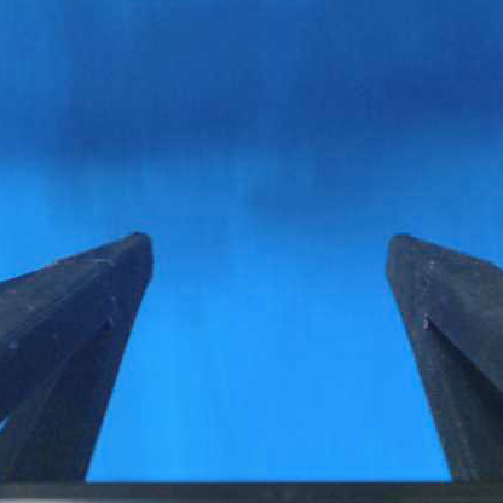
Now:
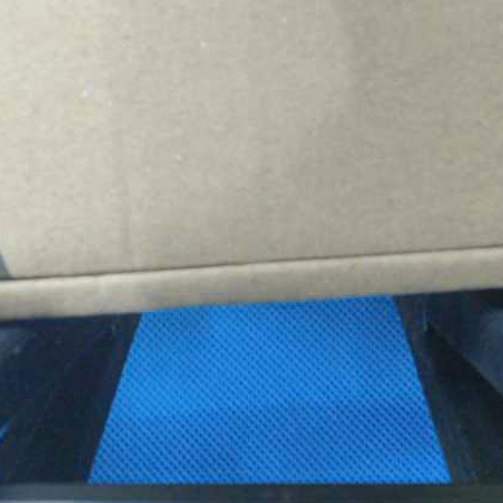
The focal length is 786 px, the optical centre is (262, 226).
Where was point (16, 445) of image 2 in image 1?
on the gripper
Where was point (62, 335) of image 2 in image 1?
on the gripper
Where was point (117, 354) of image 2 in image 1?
on the gripper
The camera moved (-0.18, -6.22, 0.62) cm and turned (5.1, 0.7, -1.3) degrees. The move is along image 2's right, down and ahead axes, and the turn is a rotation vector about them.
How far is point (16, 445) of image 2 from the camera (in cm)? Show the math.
Same point in image 1: it moves with the camera, so can't triangulate
Depth ≈ 11.3 cm
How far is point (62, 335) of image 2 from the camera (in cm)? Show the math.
Same point in image 1: it moves with the camera, so can't triangulate
Depth ≈ 11.4 cm
